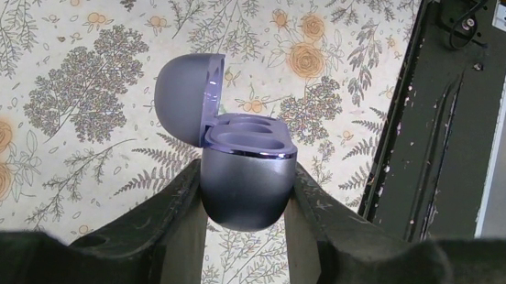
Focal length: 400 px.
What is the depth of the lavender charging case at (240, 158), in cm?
11.3
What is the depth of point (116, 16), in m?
0.40
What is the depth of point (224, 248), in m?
0.37
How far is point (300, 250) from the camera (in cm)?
9.0
